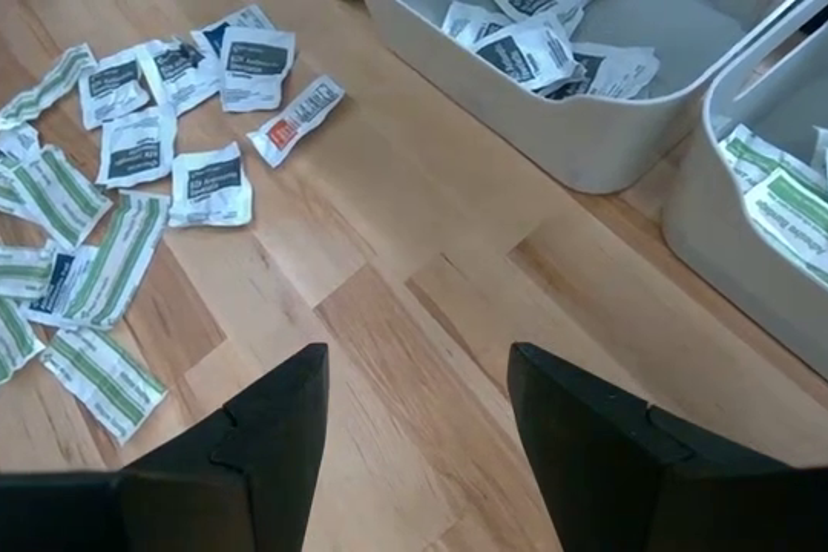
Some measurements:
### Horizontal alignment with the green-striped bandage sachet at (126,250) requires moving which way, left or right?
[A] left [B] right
A

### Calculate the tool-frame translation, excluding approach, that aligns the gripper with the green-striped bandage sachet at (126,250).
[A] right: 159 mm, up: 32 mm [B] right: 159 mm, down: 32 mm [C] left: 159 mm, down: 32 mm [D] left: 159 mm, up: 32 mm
C

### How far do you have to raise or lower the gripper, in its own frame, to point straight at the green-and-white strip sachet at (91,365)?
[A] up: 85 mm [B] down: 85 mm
B

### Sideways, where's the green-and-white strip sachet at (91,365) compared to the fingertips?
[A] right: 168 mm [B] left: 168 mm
B

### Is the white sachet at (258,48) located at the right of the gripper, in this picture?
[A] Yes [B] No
B

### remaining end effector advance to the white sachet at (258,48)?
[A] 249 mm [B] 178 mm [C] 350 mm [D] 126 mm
A

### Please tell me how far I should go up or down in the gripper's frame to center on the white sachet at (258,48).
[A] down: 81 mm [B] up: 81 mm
B

